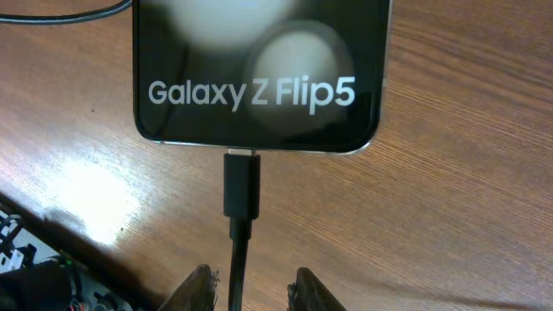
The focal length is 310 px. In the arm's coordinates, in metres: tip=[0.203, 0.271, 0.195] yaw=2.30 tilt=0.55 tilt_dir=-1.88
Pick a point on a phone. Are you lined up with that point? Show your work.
Phone: at (261, 70)
Where the gripper would land: (320, 214)
Error right in the picture ≈ 0.006 m (as if seen from straight overhead; perspective puts the point's pixel left of the landing spot)
Error up in the picture ≈ 0.061 m
Picture right, in the arm's axes = (cos(yaw), sin(yaw)) = (cos(2.30), sin(2.30)) = (-0.666, 0.746)
Picture up, in the arm's axes = (-sin(yaw), cos(yaw)) = (-0.746, -0.666)
Move = error right × picture right + error up × picture up = 0.006 × (-0.666, 0.746) + 0.061 × (-0.746, -0.666) = (-0.050, -0.036) m
Goal = tip + move = (0.203, 0.271) + (-0.050, -0.036) = (0.153, 0.235) m
Distance to move = √((-0.050)² + (-0.036)²) = 0.062 m
Lined up (within 0.02 m)? 0.062 ≥ 0.02, so no
